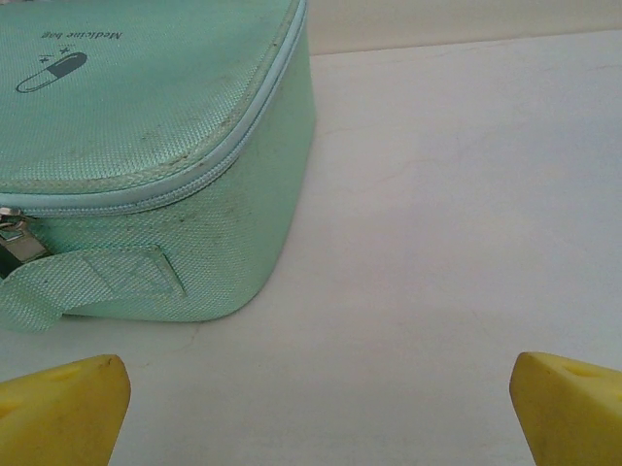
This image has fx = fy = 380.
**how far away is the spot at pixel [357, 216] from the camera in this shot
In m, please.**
0.229 m

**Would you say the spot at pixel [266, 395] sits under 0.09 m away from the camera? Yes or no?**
no

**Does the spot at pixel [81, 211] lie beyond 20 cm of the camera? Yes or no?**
no

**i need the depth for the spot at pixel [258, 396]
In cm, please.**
16.3 cm

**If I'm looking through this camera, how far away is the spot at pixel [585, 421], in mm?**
70 mm

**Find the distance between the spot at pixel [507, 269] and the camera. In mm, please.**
193 mm

